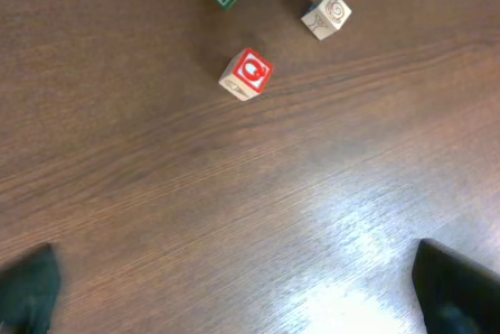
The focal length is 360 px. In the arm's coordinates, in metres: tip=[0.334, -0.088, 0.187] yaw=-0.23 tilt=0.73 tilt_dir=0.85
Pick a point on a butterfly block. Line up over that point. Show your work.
Butterfly block: at (328, 15)
Spot straight below the gripper: (131, 218)
Error right in the image: about 0.166 m
Error up in the image: about 0.190 m
Image right, in the arm's axes = (cos(yaw), sin(yaw)) = (cos(-0.23), sin(-0.23)) = (0.974, -0.228)
Image up, in the arm's axes = (-sin(yaw), cos(yaw)) = (0.228, 0.974)
Move = error right * image right + error up * image up = 0.166 * (0.974, -0.228) + 0.190 * (0.228, 0.974) = (0.205, 0.147) m
New position = tip + move = (0.334, -0.088) + (0.205, 0.147) = (0.539, 0.059) m
Length of the move = sqrt(0.205^2 + 0.147^2) = 0.252 m
Lined up before moving (within 0.02 m)? 0.252 >= 0.02, so no
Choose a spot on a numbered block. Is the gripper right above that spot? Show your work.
Numbered block: at (245, 76)
Spot straight below the gripper: (131, 218)
Error right in the image: about 0.080 m
Error up in the image: about 0.115 m
Image right, in the arm's axes = (cos(yaw), sin(yaw)) = (cos(-0.23), sin(-0.23)) = (0.974, -0.228)
Image up, in the arm's axes = (-sin(yaw), cos(yaw)) = (0.228, 0.974)
Move = error right * image right + error up * image up = 0.080 * (0.974, -0.228) + 0.115 * (0.228, 0.974) = (0.104, 0.094) m
New position = tip + move = (0.334, -0.088) + (0.104, 0.094) = (0.438, 0.006) m
Length of the move = sqrt(0.104^2 + 0.094^2) = 0.140 m
Lined up (within 0.02 m)? 0.140 >= 0.02, so no
